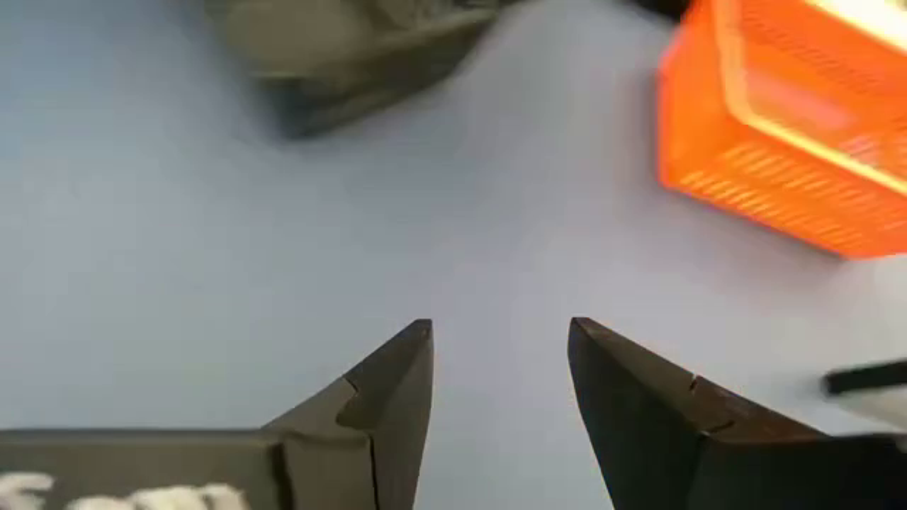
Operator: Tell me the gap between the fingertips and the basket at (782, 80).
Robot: approximately 26.3 centimeters
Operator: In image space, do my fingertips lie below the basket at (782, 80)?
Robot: yes
